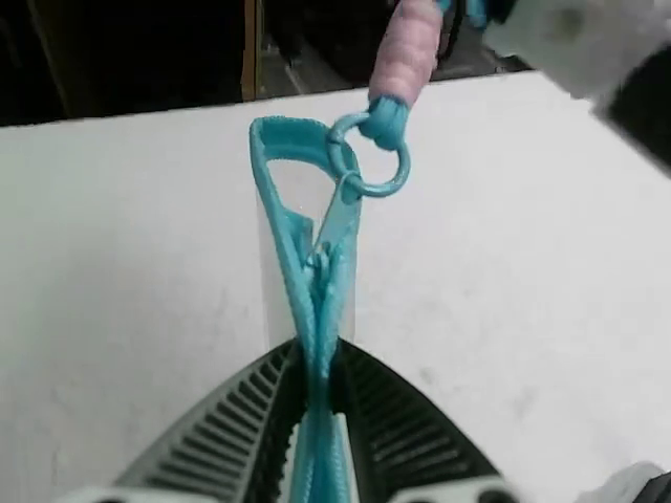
the surface at (383, 340) ↔ the surface at (65, 286) distance (cm): 26.3
the surface at (473, 240) distance to camera (cm): 44.2
distance from camera to the surface at (664, 434) (cm): 34.6
